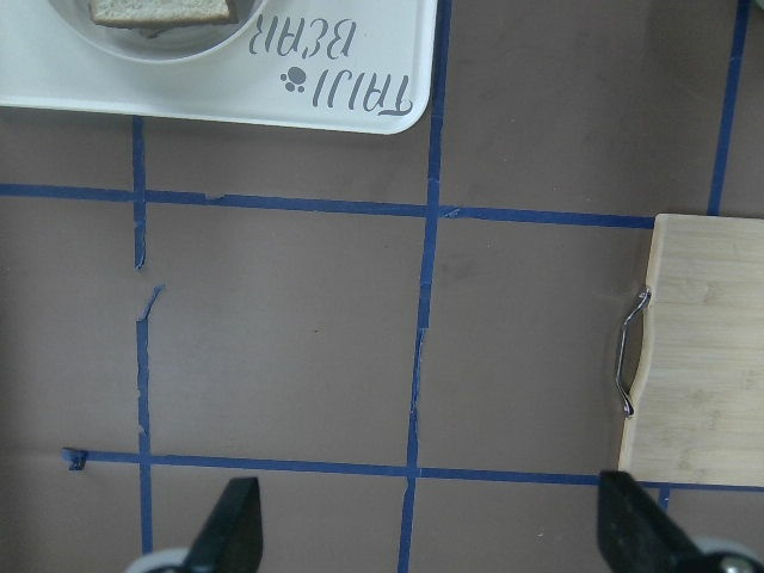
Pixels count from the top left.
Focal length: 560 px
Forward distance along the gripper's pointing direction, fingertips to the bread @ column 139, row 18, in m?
approx. 0.269 metres
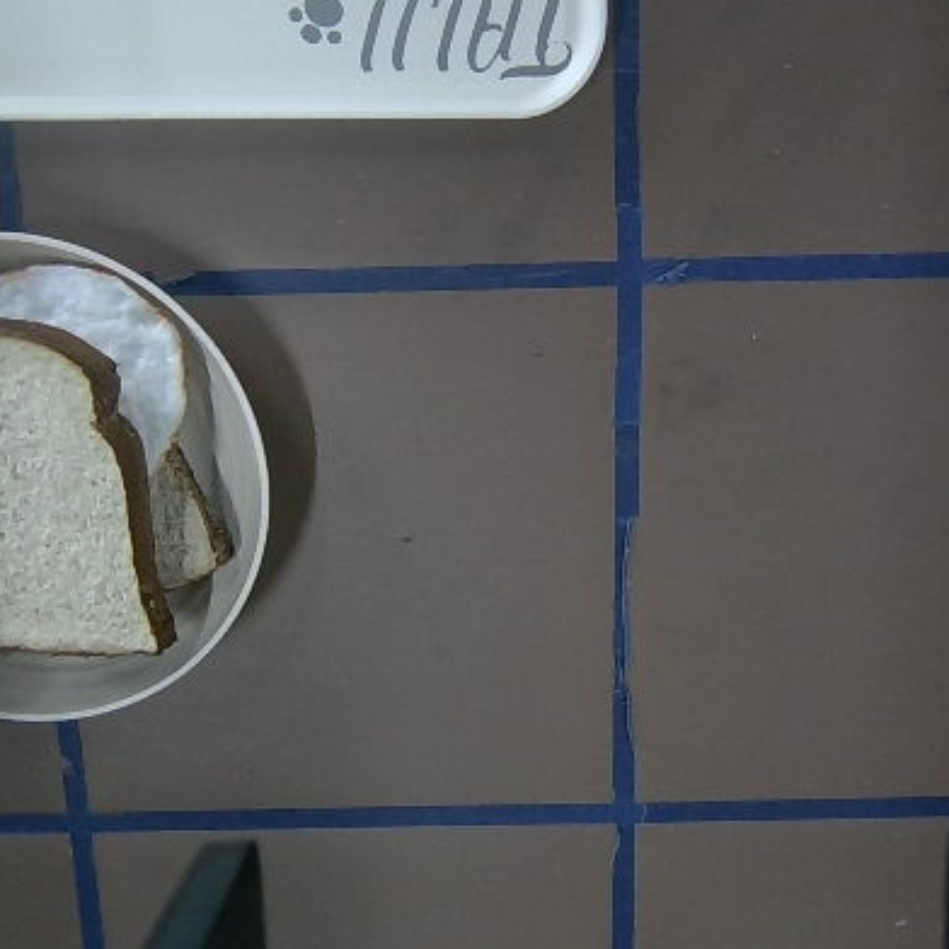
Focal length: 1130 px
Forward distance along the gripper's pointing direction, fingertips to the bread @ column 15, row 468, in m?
approx. 0.277 metres
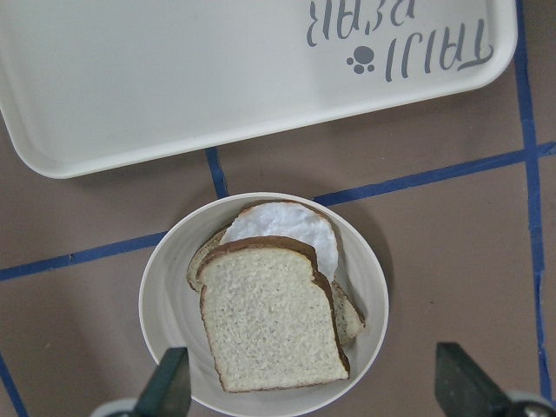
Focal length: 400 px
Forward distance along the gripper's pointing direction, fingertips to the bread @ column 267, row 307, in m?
approx. 0.142 metres
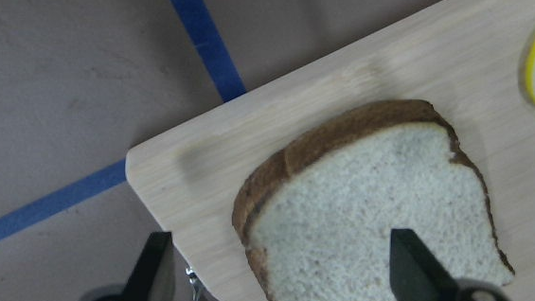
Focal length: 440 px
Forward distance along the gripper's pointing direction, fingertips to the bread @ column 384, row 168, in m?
approx. 0.009 metres
